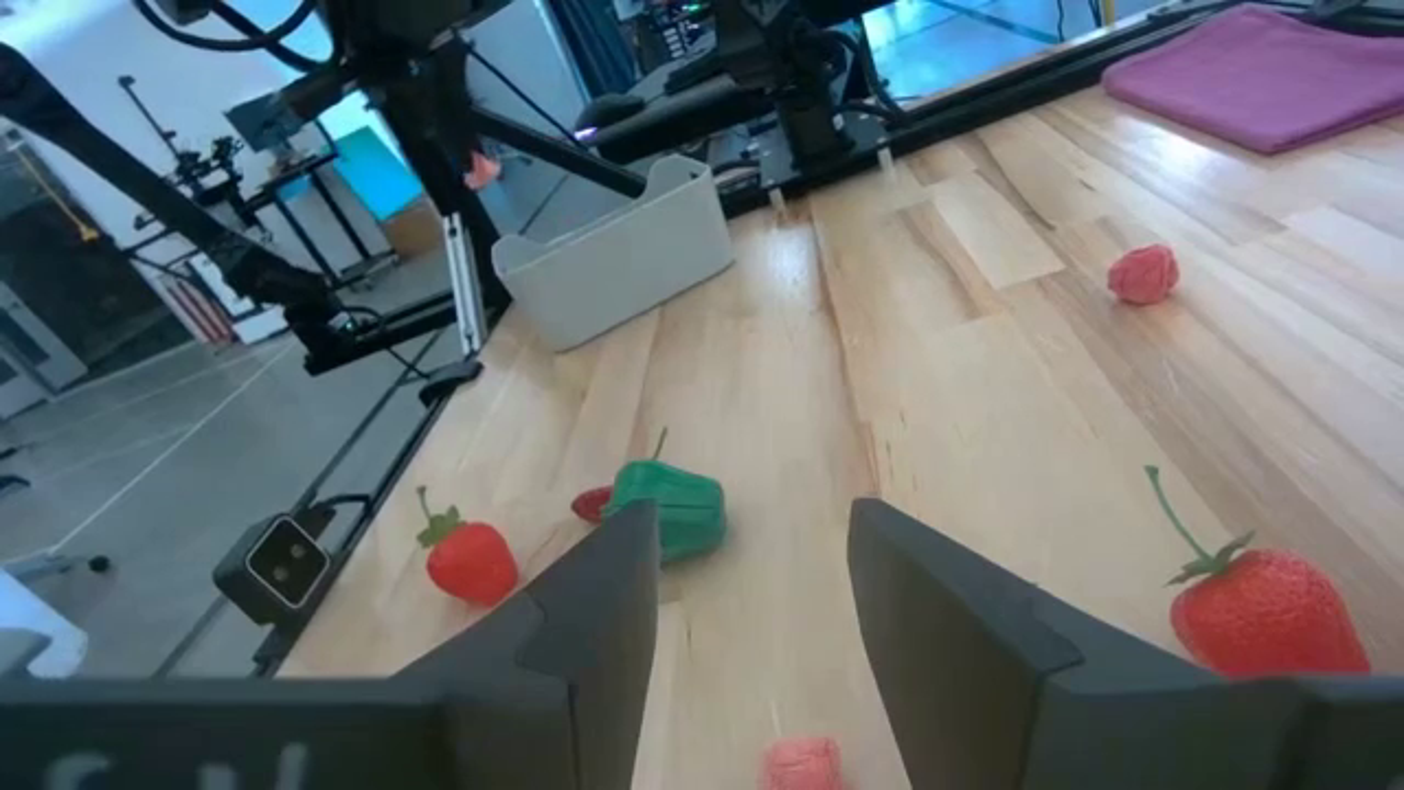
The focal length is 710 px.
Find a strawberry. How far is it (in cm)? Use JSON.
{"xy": [470, 556], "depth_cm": 35.4}
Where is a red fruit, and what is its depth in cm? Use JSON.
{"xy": [586, 505], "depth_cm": 37.8}
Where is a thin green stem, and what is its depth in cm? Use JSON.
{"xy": [1152, 470], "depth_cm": 26.9}
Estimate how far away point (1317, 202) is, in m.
0.36
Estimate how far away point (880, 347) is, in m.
0.41
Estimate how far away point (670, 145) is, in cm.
110.0
